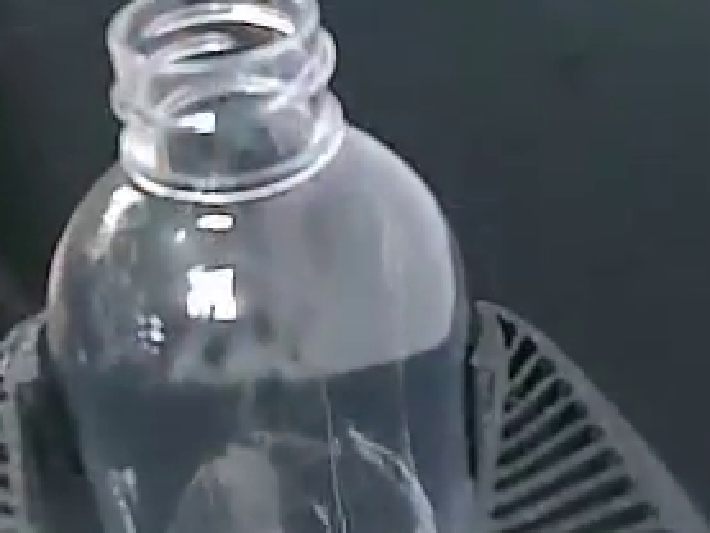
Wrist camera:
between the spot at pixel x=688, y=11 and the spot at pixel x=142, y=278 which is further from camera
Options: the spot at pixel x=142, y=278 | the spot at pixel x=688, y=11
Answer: the spot at pixel x=688, y=11
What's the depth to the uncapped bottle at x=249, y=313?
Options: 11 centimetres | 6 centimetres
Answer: 11 centimetres
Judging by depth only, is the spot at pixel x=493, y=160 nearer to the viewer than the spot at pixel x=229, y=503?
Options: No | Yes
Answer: No
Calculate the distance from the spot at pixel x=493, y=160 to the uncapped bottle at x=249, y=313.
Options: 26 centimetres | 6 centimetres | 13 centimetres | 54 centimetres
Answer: 26 centimetres
